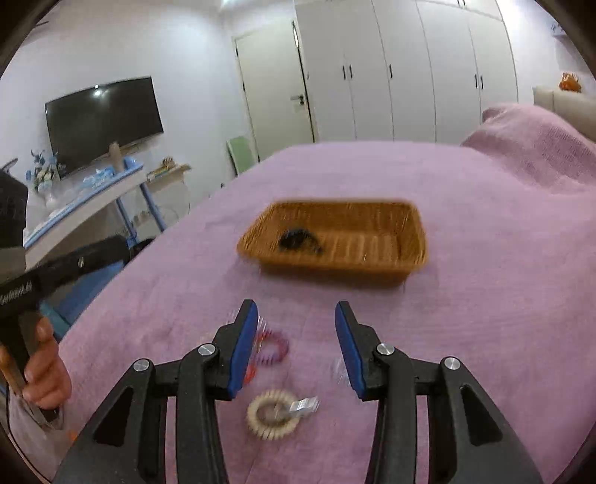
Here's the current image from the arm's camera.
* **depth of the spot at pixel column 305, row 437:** 17.1cm
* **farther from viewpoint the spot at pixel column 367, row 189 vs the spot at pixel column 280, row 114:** the spot at pixel column 280, row 114
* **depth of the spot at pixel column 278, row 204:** 46.3cm
